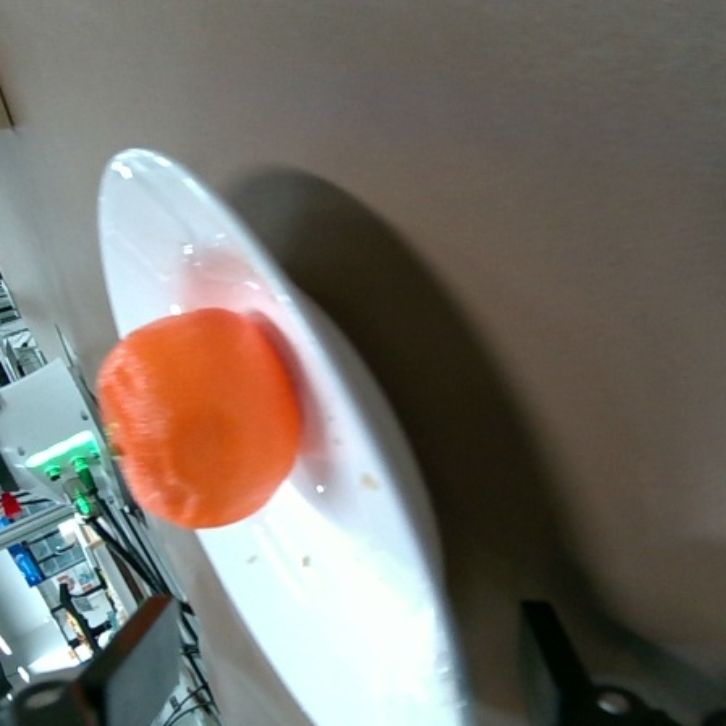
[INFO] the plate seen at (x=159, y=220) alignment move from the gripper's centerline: left: 2.4 in, up: 4.3 in
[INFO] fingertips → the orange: 2.8 in
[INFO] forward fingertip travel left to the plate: 1.6 in
